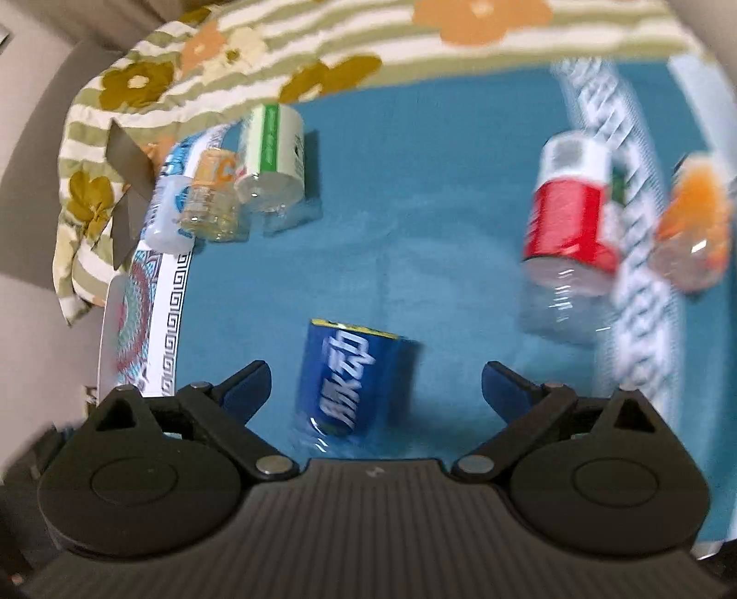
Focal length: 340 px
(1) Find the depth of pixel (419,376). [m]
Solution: The depth is 0.237 m.
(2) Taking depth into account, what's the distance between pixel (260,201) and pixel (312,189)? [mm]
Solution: Roughly 50 mm in a straight line.
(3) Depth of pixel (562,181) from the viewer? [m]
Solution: I'd say 0.174 m.
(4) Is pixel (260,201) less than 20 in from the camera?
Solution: yes
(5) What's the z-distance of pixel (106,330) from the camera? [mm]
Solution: It's about 344 mm away.
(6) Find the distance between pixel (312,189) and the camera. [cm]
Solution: Around 30.5 cm.
